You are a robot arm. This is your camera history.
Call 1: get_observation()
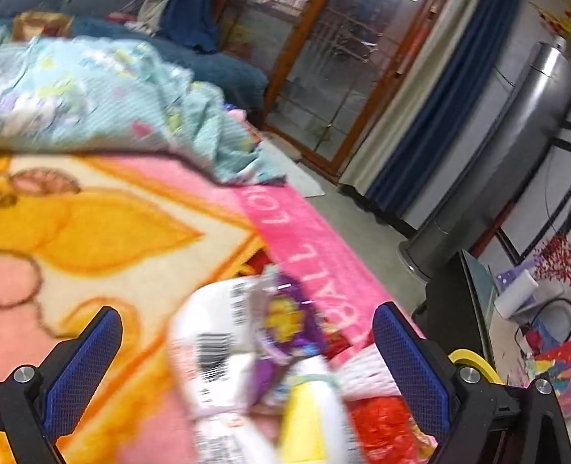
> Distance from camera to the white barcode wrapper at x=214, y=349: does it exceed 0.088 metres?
Yes.
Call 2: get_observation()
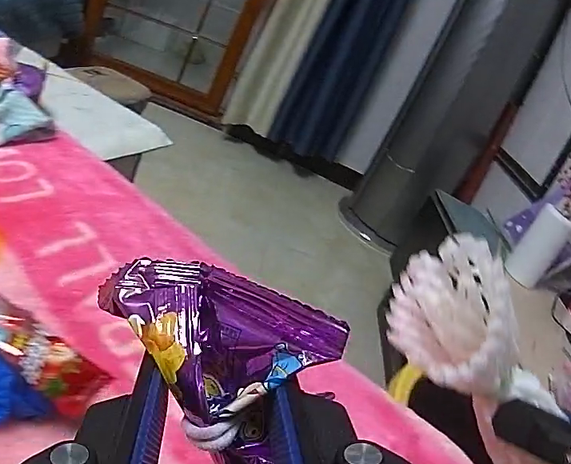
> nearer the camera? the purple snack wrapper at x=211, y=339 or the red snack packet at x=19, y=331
The purple snack wrapper.
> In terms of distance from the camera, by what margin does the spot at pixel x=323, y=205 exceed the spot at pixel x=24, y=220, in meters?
1.76 metres.
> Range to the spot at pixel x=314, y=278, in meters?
1.58 metres.
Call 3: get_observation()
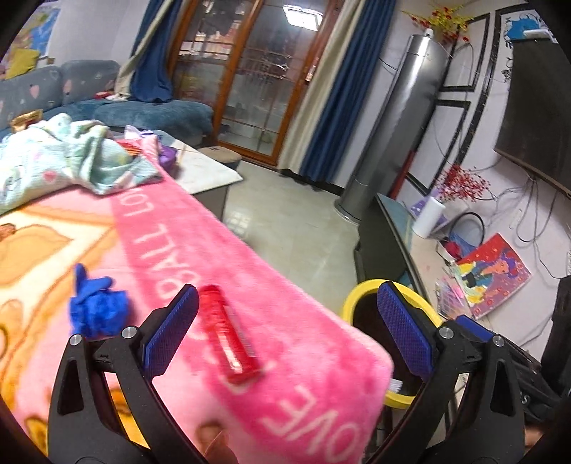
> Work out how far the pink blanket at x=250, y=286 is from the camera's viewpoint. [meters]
0.25 metres.
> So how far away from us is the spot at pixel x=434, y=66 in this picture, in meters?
1.09 metres.
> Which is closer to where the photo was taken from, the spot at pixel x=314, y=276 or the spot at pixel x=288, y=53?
The spot at pixel x=314, y=276.
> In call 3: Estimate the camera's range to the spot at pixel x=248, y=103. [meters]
2.08 metres.
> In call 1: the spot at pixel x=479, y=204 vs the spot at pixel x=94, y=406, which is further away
The spot at pixel x=479, y=204.
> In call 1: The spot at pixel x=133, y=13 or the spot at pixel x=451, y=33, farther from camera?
The spot at pixel x=133, y=13.
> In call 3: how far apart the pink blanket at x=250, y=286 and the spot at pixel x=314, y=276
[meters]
0.94 metres.
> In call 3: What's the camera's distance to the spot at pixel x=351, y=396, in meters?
0.16 metres.
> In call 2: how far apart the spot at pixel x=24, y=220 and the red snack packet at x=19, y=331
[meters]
0.15 metres.
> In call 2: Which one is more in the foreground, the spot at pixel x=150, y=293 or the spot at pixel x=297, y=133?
The spot at pixel x=150, y=293.
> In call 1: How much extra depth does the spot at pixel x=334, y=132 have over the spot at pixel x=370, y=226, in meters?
0.31 metres.
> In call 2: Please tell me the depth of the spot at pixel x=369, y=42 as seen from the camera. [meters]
1.96 metres.
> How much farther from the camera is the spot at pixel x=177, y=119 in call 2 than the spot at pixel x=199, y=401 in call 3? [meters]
2.04 metres.
